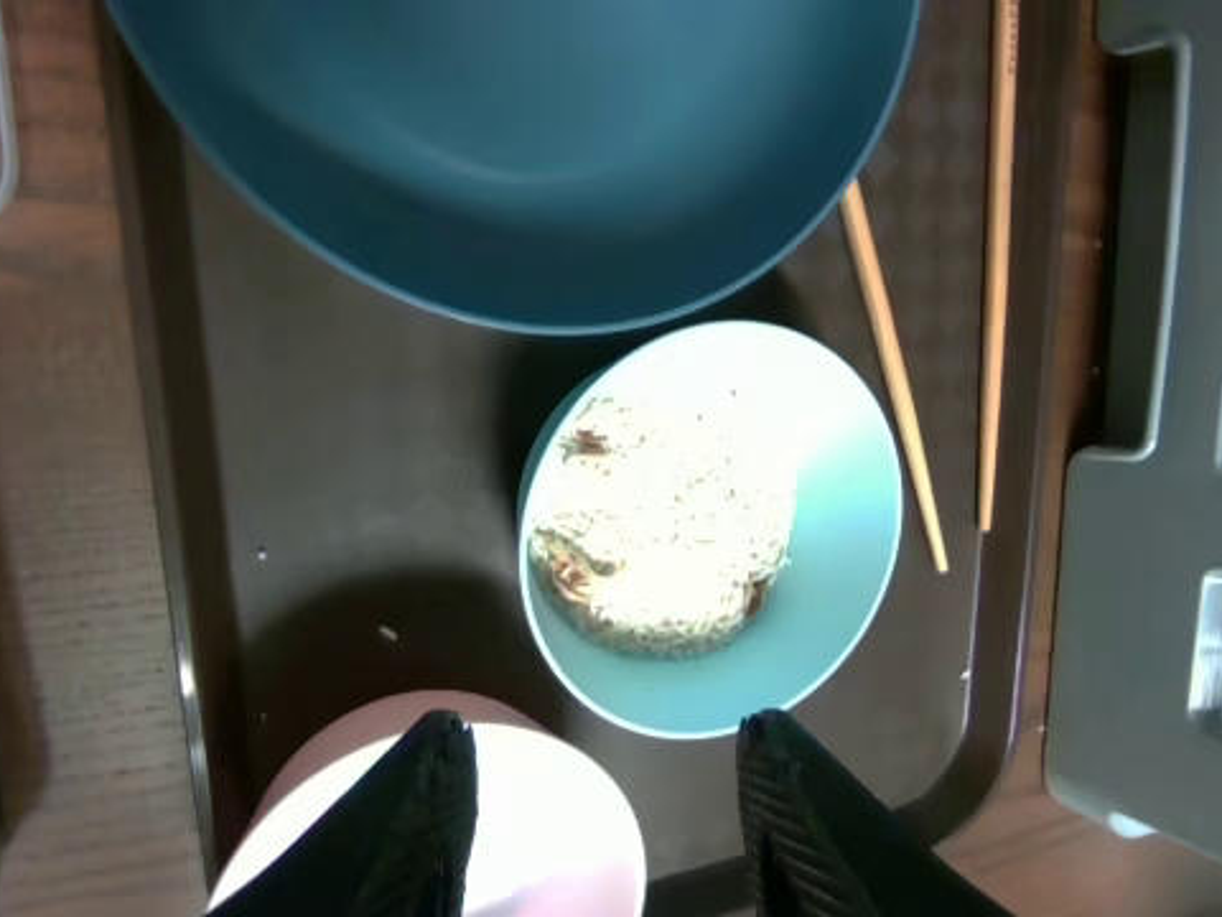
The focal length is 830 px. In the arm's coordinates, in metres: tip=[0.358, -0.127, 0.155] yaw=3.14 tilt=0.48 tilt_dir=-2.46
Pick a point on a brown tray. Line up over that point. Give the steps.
Brown tray: at (347, 411)
Where the gripper would land: (392, 491)
Error right in the picture ≈ -0.011 m
Error up in the picture ≈ 0.025 m
Picture right, in the arm's axes = (cos(yaw), sin(yaw)) = (cos(3.14), sin(3.14)) = (-1.000, 0.002)
Picture up, in the arm's axes = (-sin(yaw), cos(yaw)) = (-0.002, -1.000)
Move = error right × picture right + error up × picture up = -0.011 × (-1.000, 0.002) + 0.025 × (-0.002, -1.000) = (0.011, -0.025) m
Target = tip + move = (0.358, -0.127) + (0.011, -0.025) = (0.369, -0.152) m
Length of the move = √(0.011² + (-0.025)²) = 0.027 m
Lined up to begin with (within 0.02 m)? 0.027 ≥ 0.02, so no
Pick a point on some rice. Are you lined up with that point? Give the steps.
Rice: at (670, 495)
Where the gripper would land: (392, 491)
Error right in the picture ≈ 0.085 m
Error up in the picture ≈ -0.004 m
Picture right, in the arm's axes = (cos(yaw), sin(yaw)) = (cos(3.14), sin(3.14)) = (-1.000, 0.002)
Picture up, in the arm's axes = (-sin(yaw), cos(yaw)) = (-0.002, -1.000)
Move = error right × picture right + error up × picture up = 0.085 × (-1.000, 0.002) + (-0.004) × (-0.002, -1.000) = (-0.085, 0.004) m
Target = tip + move = (0.358, -0.127) + (-0.085, 0.004) = (0.273, -0.123) m
Length of the move = √((-0.085)² + 0.004²) = 0.085 m
Lined up (within 0.02 m)? 0.085 ≥ 0.02, so no
